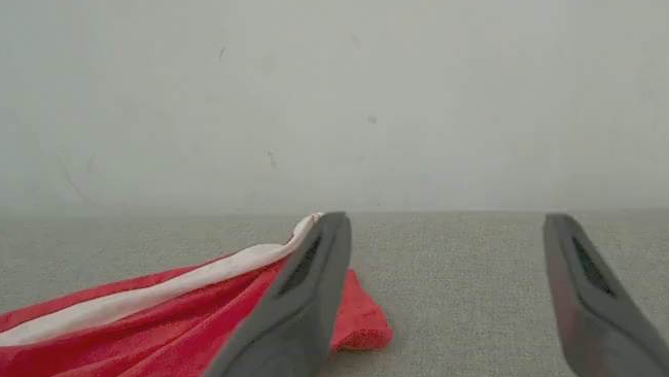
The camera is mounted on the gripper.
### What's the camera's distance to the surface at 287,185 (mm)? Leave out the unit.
619

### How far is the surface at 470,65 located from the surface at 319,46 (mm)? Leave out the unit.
158

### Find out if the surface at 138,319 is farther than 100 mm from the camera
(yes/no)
Yes

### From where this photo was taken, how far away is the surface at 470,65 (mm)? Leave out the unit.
522

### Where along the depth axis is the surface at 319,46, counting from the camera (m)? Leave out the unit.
0.548

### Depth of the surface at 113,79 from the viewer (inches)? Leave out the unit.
23.9

